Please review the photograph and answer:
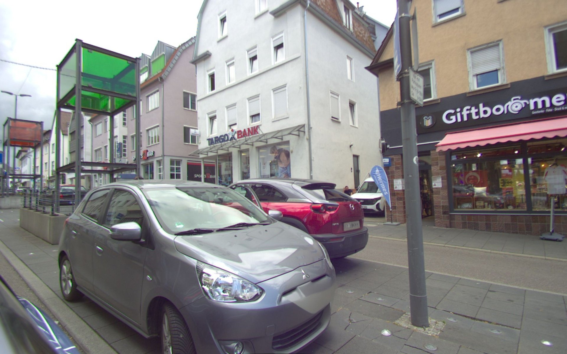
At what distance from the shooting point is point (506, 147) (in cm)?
961

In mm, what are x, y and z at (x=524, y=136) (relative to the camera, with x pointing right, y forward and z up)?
(6326, 7587, 981)

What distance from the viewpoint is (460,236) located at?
8.81 metres

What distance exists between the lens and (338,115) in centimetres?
1725

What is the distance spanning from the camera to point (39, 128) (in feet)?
64.9

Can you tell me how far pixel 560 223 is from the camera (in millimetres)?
8455

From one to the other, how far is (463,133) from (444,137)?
69 centimetres

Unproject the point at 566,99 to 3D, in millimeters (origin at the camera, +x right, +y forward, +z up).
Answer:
(8156, 8368, 2101)

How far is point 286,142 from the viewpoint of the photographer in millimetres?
15527

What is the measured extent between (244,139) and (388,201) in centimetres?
872

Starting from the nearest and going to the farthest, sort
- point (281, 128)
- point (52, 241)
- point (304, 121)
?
point (52, 241) → point (304, 121) → point (281, 128)

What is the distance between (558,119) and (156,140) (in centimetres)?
2494

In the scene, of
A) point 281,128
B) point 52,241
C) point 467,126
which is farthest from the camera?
point 281,128

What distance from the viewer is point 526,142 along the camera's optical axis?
9083mm

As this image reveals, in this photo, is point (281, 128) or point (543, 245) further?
point (281, 128)

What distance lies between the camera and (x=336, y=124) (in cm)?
1690

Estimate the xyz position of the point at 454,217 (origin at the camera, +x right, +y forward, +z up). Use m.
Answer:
(6.15, 10.31, -1.42)

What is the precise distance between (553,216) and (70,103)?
52.3 feet

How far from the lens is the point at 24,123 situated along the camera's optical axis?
63.4 ft

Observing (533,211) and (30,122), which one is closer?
(533,211)

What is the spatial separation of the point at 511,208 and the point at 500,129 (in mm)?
2496

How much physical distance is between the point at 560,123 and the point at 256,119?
13.2 meters

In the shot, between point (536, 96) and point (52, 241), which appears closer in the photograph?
point (52, 241)
